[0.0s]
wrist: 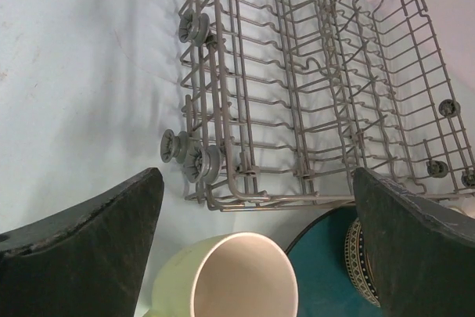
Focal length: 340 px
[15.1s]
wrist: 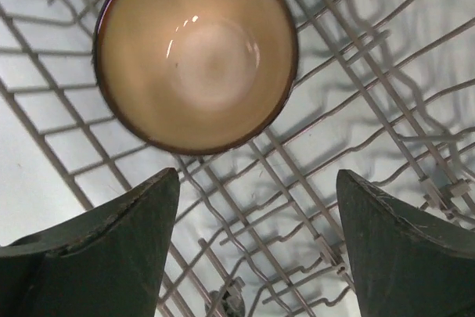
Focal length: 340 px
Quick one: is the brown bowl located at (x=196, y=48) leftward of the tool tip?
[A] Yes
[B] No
[A] Yes
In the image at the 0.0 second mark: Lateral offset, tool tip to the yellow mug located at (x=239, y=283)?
1.4 centimetres to the left
